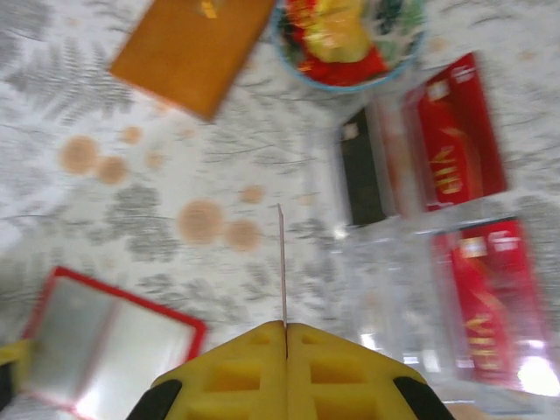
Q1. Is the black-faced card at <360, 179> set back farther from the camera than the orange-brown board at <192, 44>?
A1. No.

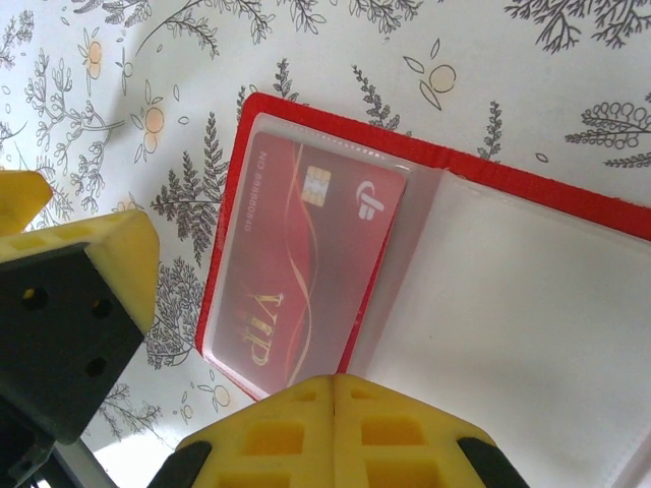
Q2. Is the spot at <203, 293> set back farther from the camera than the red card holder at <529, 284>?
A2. Yes.

